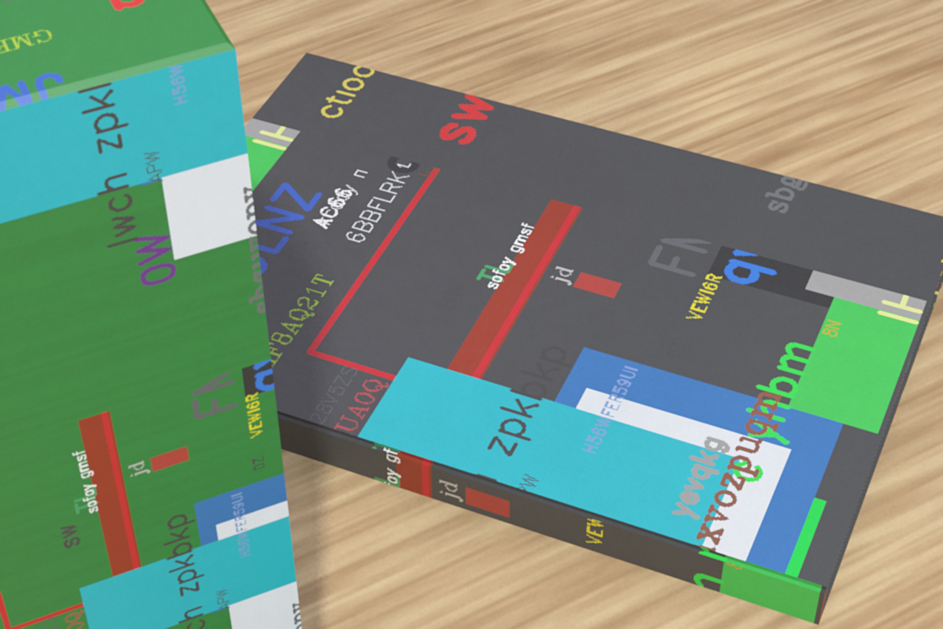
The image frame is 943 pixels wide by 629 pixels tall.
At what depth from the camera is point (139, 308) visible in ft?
0.84

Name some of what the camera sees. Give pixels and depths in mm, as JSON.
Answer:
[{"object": "book", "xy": [584, 327], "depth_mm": 423}]

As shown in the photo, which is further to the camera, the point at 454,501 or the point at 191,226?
the point at 454,501

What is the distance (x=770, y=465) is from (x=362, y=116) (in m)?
0.15

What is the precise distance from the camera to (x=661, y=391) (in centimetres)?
40.9

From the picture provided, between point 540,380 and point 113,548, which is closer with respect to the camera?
point 113,548

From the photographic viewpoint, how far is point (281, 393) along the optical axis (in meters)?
0.41

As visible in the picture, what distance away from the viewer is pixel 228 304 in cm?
26.1

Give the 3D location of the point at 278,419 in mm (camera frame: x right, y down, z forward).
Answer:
(-42, 23, 405)

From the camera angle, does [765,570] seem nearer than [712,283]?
Yes

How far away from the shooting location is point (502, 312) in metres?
0.43

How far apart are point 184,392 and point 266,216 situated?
0.19 metres

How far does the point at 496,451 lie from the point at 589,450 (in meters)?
0.02

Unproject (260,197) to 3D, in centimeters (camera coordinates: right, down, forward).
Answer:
(-5.2, -2.9, 45.7)

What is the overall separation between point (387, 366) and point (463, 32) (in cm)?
14.5

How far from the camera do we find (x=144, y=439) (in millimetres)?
272

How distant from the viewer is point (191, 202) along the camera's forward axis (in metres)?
0.25

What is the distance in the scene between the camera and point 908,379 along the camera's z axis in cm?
42.7
